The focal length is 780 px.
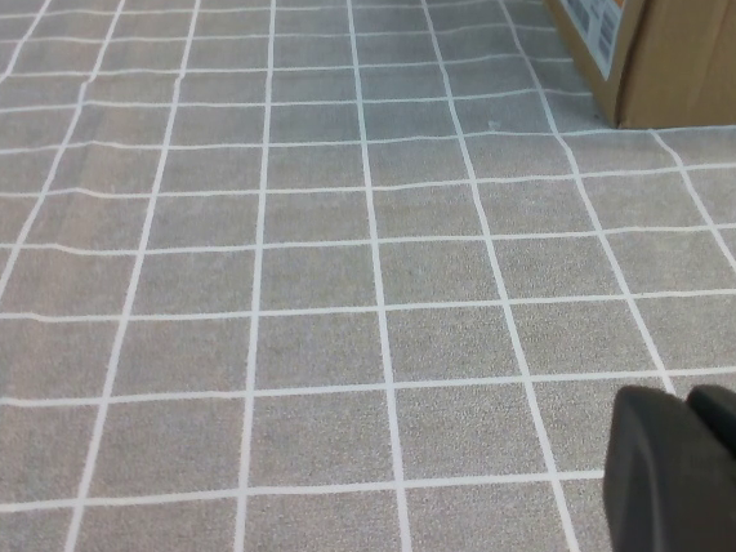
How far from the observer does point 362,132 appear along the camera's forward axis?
39.2cm

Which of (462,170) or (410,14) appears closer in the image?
(462,170)

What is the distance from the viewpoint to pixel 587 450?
252 mm

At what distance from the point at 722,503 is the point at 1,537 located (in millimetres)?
215

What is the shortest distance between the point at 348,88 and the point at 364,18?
0.086 meters

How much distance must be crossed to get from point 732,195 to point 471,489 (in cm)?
19.9

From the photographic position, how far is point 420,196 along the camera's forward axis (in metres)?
0.352

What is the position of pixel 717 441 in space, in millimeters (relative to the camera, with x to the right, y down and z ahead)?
(41, 20, 92)

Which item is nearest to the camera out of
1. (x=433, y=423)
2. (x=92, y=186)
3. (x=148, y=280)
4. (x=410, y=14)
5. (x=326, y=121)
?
(x=433, y=423)

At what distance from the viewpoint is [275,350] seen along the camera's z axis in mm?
285

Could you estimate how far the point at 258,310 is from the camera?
0.300 meters

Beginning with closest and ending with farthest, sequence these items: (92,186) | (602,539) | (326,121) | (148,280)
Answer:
(602,539) → (148,280) → (92,186) → (326,121)

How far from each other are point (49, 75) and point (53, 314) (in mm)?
192

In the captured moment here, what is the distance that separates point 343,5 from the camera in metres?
0.502

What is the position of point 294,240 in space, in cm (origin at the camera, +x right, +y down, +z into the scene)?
(-3.1, -1.5, 33.0)

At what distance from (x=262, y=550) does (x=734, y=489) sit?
171 millimetres

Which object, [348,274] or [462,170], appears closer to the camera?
[348,274]

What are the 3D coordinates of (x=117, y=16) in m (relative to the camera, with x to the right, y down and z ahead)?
(-0.154, -0.160, 0.490)

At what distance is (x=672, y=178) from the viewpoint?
1.184ft

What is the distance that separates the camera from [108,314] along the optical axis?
11.74 inches

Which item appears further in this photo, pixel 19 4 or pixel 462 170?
pixel 19 4

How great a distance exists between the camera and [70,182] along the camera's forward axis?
0.361 meters

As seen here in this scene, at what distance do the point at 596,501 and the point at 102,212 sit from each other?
0.768ft
